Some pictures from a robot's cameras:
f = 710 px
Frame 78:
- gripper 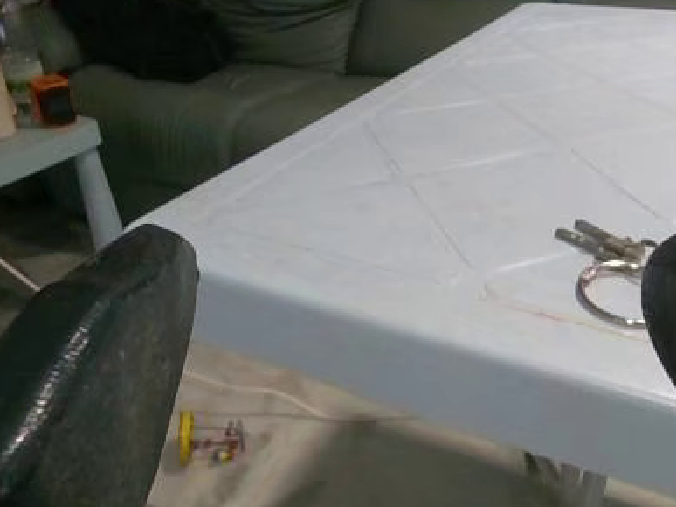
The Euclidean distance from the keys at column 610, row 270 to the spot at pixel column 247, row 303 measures 15.0 cm.
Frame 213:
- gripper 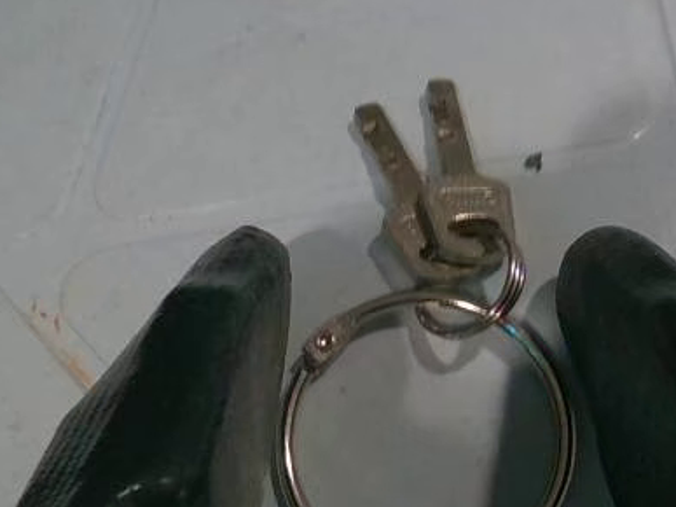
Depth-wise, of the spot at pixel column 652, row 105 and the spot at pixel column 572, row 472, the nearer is the spot at pixel column 572, row 472.
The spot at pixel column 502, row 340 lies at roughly 10.8 cm from the camera.
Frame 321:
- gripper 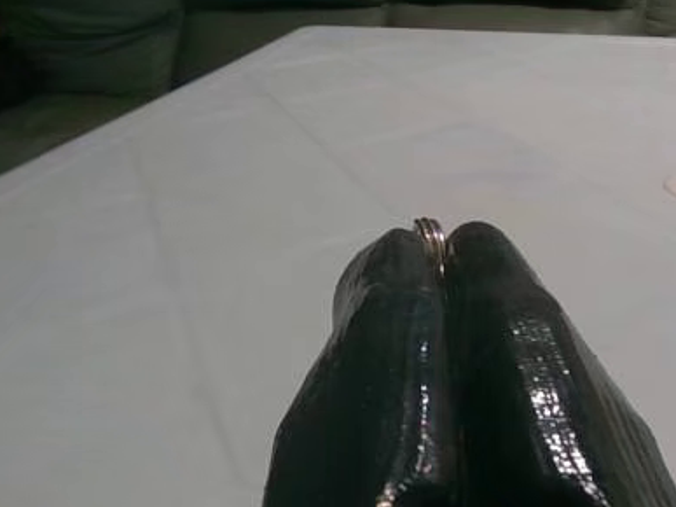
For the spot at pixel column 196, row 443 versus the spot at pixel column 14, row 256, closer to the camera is the spot at pixel column 196, row 443.
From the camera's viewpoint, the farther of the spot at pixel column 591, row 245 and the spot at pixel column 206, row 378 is the spot at pixel column 591, row 245.
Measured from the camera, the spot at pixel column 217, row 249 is 30.9 cm away.
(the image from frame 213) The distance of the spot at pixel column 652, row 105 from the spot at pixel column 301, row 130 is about 6.1 cm.
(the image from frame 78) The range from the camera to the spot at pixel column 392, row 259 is 30.7 cm.
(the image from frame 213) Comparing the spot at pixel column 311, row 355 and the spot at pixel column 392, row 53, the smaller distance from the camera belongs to the spot at pixel column 311, row 355.
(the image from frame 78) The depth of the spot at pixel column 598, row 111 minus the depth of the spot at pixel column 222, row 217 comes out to 13.3 cm.
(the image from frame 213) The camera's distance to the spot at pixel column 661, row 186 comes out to 10.7 cm.
